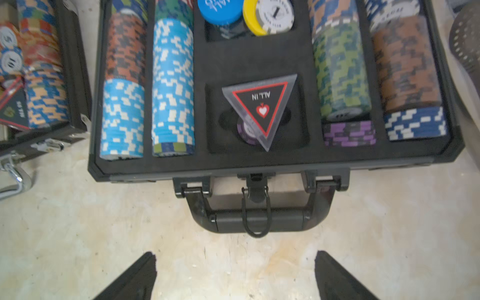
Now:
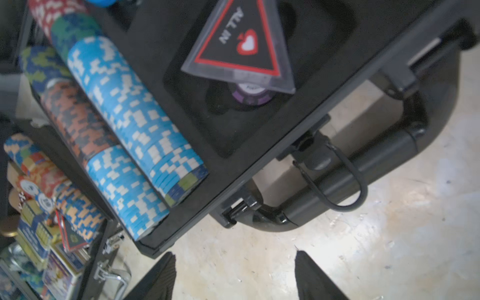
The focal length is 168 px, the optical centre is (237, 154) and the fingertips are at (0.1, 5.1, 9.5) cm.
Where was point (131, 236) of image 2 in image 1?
[99, 149]
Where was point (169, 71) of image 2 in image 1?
[214, 83]
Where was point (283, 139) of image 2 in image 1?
[247, 168]
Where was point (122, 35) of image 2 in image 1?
[202, 40]
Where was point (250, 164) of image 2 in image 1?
[221, 167]
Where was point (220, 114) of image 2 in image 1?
[223, 128]
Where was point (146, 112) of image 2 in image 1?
[184, 89]
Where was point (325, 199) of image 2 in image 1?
[245, 222]
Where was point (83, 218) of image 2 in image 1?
[46, 105]
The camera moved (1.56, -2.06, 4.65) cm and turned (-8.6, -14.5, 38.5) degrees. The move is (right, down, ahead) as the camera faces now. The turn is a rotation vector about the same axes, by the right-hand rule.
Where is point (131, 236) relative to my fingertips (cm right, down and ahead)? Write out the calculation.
In image 1: (99, 149)
Lens distortion: small, but non-square pixels can throw off triangulation
Estimated depth ~ 13.3 cm
Right of the camera ~ -8.5 cm
Down from the camera ~ 6.0 cm
Offset = (right, down, depth) - fingertips = (-8.5, 6.0, 13.3) - (0.1, 5.1, 9.5) = (-8.6, 0.9, 3.8) cm
Between the fingers? no
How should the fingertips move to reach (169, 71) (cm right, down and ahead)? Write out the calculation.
In image 1: (214, 83)
Lens distortion: small, but non-square pixels can throw off triangulation
Estimated depth ~ 10.5 cm
Right of the camera ~ -4.3 cm
Down from the camera ~ -4.8 cm
Offset = (right, down, depth) - fingertips = (-4.3, -4.8, 10.5) - (0.1, 5.1, 9.5) = (-4.4, -9.9, 1.0) cm
Between the fingers? no
